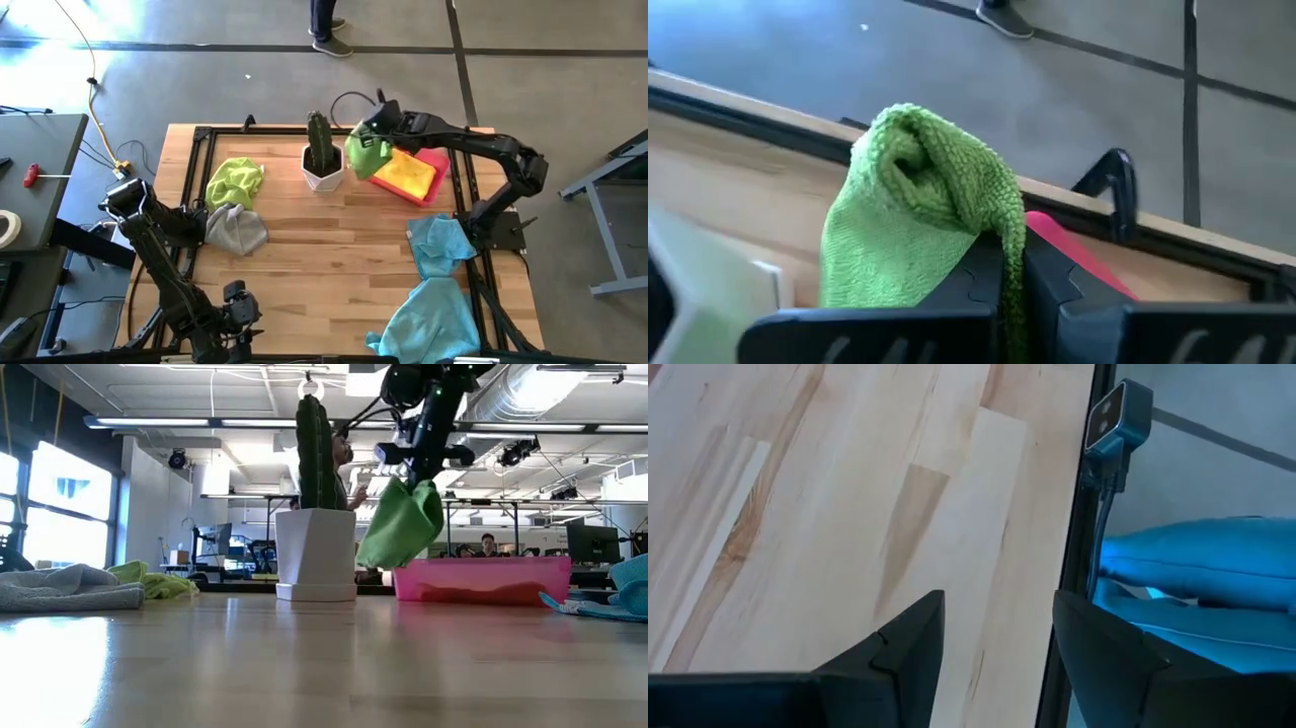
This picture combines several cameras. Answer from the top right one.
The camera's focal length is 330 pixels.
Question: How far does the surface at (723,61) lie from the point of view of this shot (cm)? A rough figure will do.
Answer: That's 123 centimetres.

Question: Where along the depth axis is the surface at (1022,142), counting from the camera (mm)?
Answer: Looks like 1263 millimetres.

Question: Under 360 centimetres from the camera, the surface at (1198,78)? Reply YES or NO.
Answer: YES

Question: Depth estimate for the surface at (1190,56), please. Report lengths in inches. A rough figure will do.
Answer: I'd estimate 63 inches.

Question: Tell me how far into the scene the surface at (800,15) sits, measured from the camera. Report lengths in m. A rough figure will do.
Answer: Close to 1.38 metres.

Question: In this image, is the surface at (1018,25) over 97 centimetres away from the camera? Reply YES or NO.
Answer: YES

